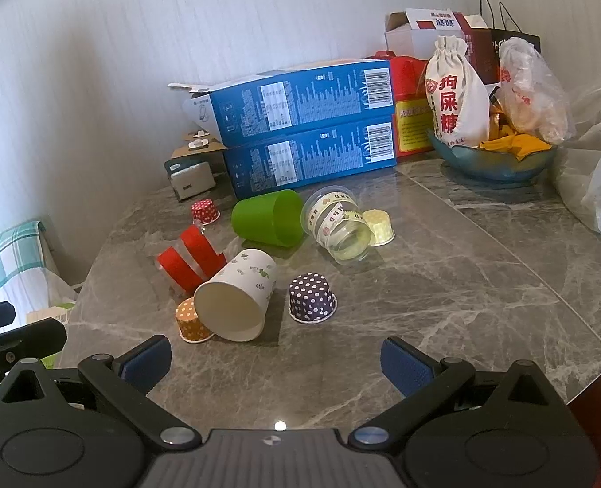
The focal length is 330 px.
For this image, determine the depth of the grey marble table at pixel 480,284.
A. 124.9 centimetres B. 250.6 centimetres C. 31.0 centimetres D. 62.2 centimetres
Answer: C
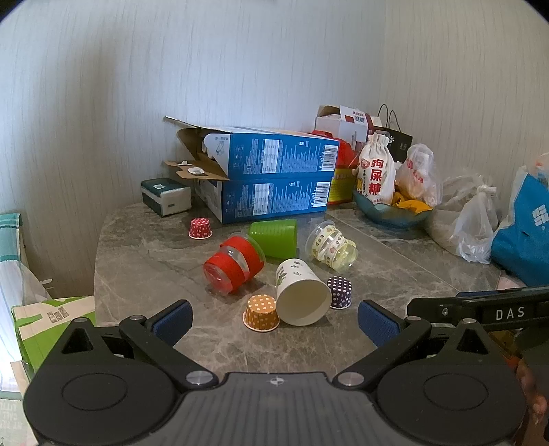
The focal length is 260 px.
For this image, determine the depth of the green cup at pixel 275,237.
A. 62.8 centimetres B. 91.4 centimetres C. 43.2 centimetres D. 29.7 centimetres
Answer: C
